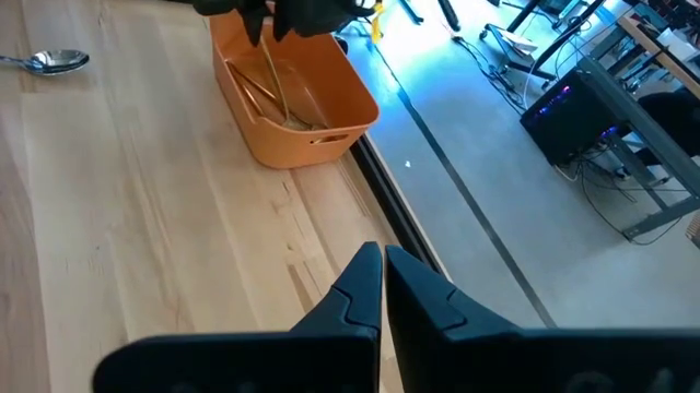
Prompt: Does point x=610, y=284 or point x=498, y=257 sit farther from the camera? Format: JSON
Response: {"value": "point x=610, y=284"}

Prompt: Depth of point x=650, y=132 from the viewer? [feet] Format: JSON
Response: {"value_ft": 7.4}

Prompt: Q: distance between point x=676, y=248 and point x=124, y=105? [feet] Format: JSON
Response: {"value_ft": 11.9}

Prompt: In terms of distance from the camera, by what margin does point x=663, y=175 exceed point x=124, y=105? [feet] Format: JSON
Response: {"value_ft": 7.2}

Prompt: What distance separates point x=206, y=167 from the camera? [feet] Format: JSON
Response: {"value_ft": 1.2}

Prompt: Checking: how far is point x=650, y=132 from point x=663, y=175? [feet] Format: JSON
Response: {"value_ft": 1.8}

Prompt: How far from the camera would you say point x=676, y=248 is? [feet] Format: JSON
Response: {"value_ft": 8.9}

